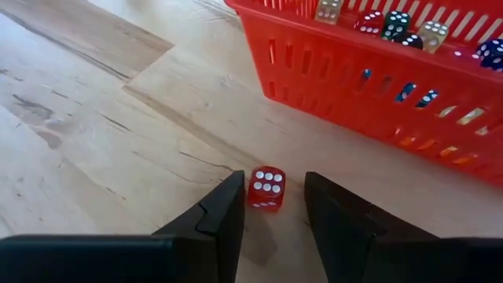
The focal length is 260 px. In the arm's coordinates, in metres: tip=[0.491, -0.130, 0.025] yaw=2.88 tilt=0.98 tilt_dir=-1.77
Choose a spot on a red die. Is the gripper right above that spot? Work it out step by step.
Red die: at (267, 189)
Where the gripper would land: (276, 187)
Offset right in the image ≈ -0.004 m
Offset up in the image ≈ -0.005 m
Image right, in the arm's axes = (cos(yaw), sin(yaw)) = (cos(2.88), sin(2.88)) = (-0.966, 0.259)
Image up, in the arm's axes = (-sin(yaw), cos(yaw)) = (-0.259, -0.966)
Move = offset right * image right + offset up * image up = -0.004 * (-0.966, 0.259) + (-0.005) * (-0.259, -0.966) = (0.005, 0.004) m
Target = tip + move = (0.491, -0.130) + (0.005, 0.004) = (0.496, -0.126) m
Distance to move = sqrt(0.005^2 + 0.004^2) = 0.006 m
Lined up (within 0.02 m)? 0.006 < 0.02, so yes
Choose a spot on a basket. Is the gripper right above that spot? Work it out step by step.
Basket: at (330, 67)
Where the gripper would land: (276, 187)
Offset right in the image ≈ 0.022 m
Offset up in the image ≈ 0.028 m
Image right, in the arm's axes = (cos(yaw), sin(yaw)) = (cos(2.88), sin(2.88)) = (-0.966, 0.259)
Image up, in the arm's axes = (-sin(yaw), cos(yaw)) = (-0.259, -0.966)
Move = offset right * image right + offset up * image up = 0.022 * (-0.966, 0.259) + 0.028 * (-0.259, -0.966) = (-0.029, -0.021) m
Target = tip + move = (0.491, -0.130) + (-0.029, -0.021) = (0.462, -0.151) m
Distance to move = sqrt((-0.029)^2 + (-0.021)^2) = 0.036 m
Lined up (within 0.02 m)? 0.036 >= 0.02, so no
